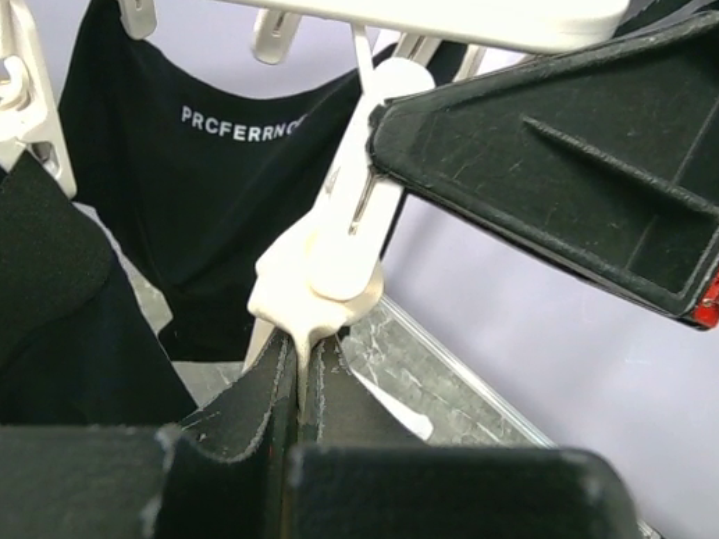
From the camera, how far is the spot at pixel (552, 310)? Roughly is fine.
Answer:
About 674 millimetres
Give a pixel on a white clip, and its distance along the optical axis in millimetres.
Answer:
(320, 259), 130 millimetres
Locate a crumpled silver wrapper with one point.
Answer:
This photo doesn't show any crumpled silver wrapper.
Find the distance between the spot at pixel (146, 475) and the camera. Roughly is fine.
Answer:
About 33 millimetres
